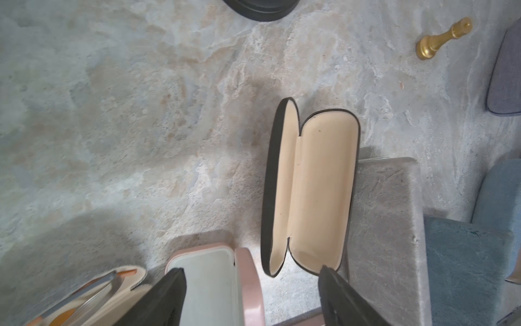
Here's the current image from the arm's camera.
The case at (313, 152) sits 0.150 m from the gripper's fingertips.
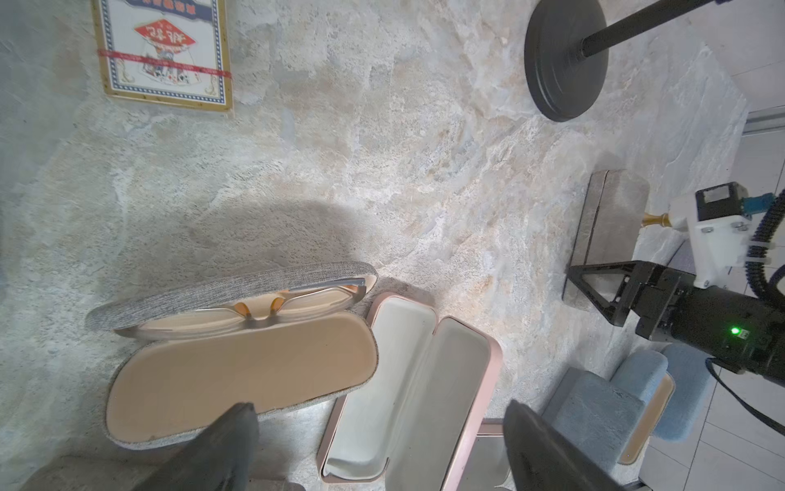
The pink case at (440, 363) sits 0.158 m from the gripper's fingertips.
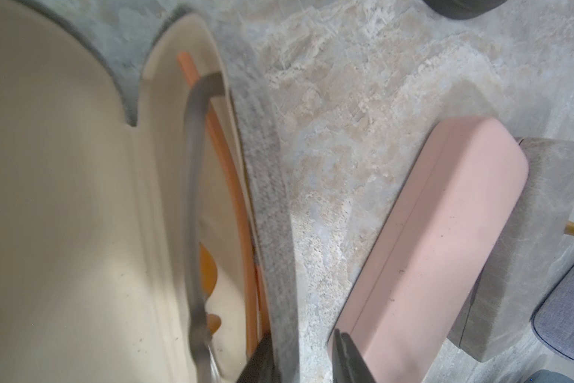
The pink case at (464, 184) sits 0.102 m from the gripper's fingertips.
